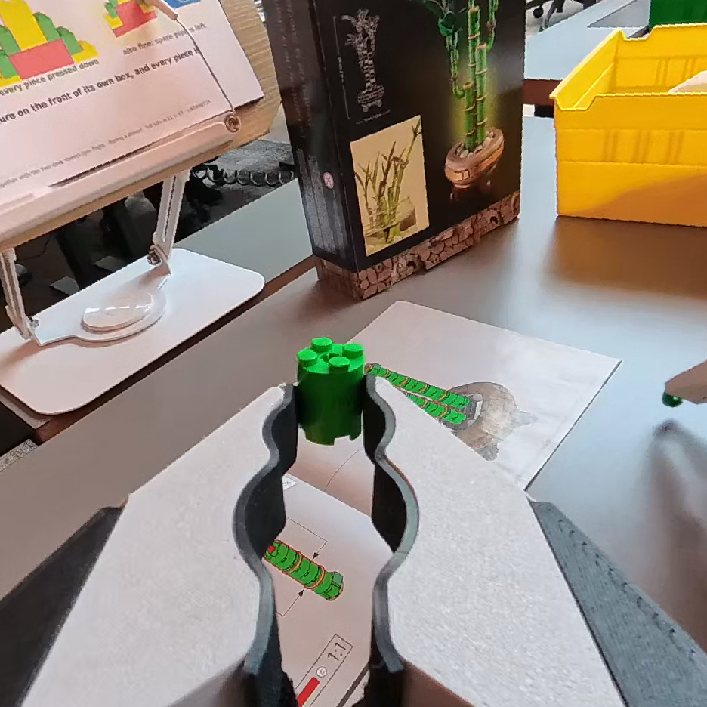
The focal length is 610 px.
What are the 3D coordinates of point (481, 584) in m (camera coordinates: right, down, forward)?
(0.017, 0.032, 0.078)

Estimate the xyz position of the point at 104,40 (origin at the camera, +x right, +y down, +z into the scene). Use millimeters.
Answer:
(-160, -192, 416)

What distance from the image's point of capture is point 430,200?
512 millimetres

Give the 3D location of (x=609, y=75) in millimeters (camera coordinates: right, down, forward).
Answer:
(254, -267, 668)

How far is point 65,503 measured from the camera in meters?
0.358

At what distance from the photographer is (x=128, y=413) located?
16.71 inches

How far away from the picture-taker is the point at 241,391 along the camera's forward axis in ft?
1.409

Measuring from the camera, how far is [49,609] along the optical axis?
0.072 metres

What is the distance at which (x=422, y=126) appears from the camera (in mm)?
482

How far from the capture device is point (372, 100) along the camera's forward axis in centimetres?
44.9

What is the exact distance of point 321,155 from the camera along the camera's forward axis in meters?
0.461

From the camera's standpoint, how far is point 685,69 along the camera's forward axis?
647mm
